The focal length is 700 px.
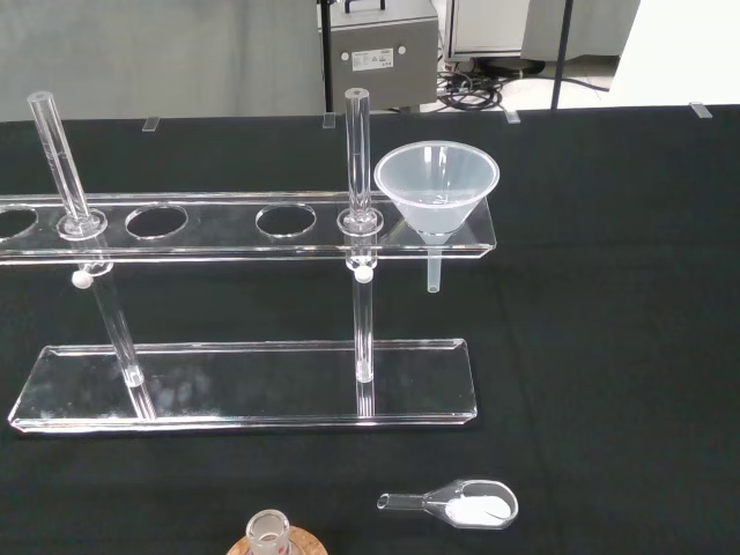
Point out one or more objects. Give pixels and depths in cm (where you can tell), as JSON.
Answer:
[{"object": "transparent funnel stand", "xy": [242, 393]}, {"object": "small glass scoop", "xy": [457, 504]}, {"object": "cone-shaped funnel", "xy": [436, 190], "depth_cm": 54.3}]

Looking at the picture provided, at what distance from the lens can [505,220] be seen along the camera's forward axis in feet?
2.806

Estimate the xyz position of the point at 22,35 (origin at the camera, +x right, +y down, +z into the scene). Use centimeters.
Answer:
(-74.3, -51.7, 150.9)

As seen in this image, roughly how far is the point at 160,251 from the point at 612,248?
52.5 centimetres

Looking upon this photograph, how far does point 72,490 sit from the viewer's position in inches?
22.46

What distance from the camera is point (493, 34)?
7.295 feet

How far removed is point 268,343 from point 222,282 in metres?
0.112

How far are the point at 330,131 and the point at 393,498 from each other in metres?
0.611

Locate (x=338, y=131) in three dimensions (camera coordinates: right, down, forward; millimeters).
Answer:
(-51, -214, 1024)

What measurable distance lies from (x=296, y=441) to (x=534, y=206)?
0.445 metres

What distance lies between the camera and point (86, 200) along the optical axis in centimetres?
52.0

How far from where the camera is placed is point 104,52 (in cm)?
157.3

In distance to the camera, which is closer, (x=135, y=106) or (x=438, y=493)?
(x=438, y=493)

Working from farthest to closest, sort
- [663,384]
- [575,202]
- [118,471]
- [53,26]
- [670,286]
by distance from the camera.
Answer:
[53,26]
[575,202]
[670,286]
[663,384]
[118,471]

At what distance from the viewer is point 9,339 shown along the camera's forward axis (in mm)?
701

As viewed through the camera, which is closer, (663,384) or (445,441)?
(445,441)

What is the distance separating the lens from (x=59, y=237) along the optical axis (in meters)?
0.513

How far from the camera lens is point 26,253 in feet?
1.656
